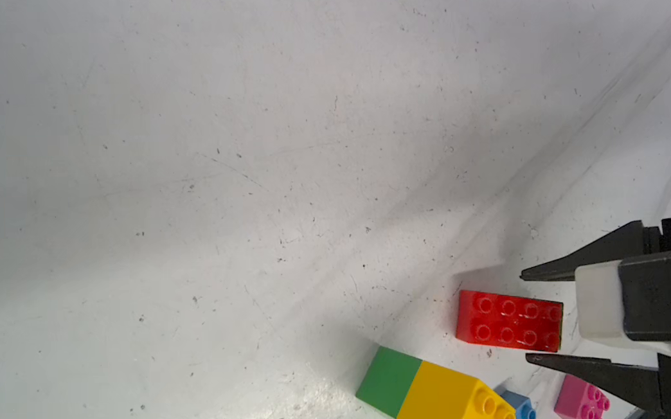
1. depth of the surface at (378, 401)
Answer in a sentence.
I'd estimate 22.6 cm.
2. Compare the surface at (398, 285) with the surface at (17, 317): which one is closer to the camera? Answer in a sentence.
It looks like the surface at (17, 317) is nearer.
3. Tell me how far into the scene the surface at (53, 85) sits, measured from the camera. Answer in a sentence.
The depth is 18.0 cm.
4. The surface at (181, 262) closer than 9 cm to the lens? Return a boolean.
false
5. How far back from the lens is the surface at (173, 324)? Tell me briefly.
Close to 19.7 cm.
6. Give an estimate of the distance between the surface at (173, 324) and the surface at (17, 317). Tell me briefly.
roughly 5.9 cm
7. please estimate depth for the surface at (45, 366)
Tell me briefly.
About 17.1 cm.
